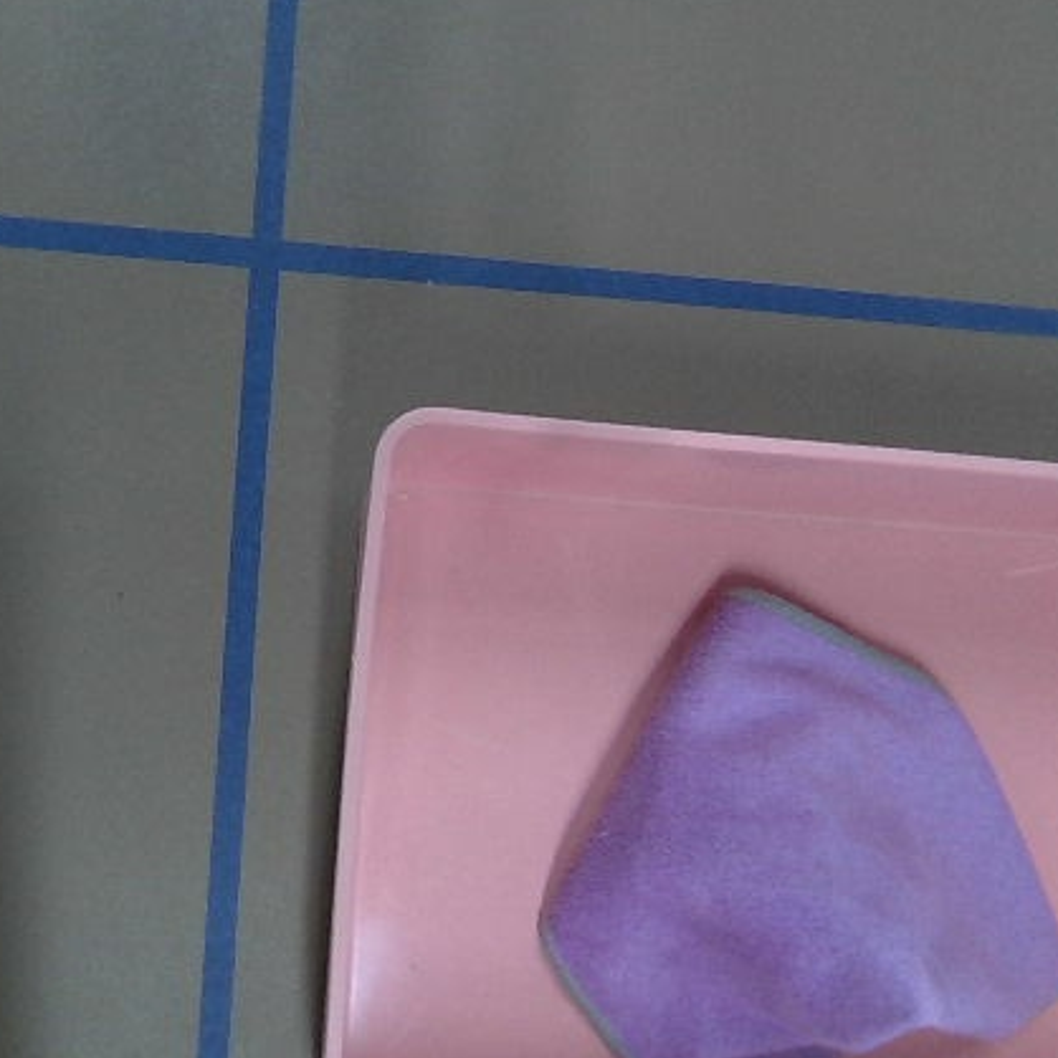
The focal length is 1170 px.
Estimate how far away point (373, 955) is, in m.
0.387
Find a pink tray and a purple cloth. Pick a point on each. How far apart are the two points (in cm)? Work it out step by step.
Pink tray: at (537, 563), depth ~ 40.1 cm
Purple cloth: at (798, 887), depth ~ 38.5 cm
Offset in the image plane ~ 13.5 cm
Depth offset = 40.1 - 38.5 = 1.6 cm
Total distance = sqrt(offset in the image plane**2 + depth offset**2) = sqrt(13.5**2 + 1.6**2) = 13.6 cm
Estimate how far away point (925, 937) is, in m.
0.385
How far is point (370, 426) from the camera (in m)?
0.398
